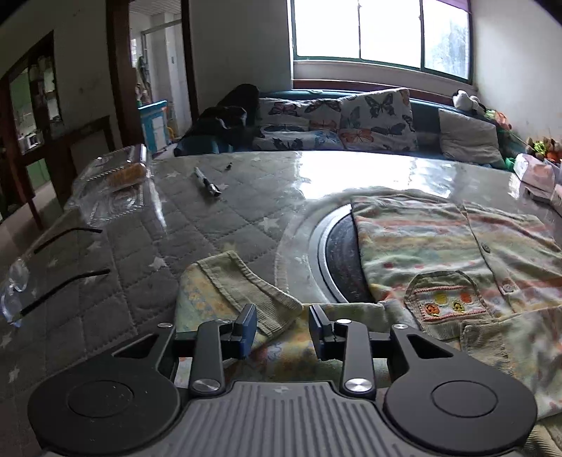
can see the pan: No
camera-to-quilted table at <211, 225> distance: 0.302 metres
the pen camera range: 0.380 metres
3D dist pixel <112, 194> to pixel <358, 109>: 1.734 metres
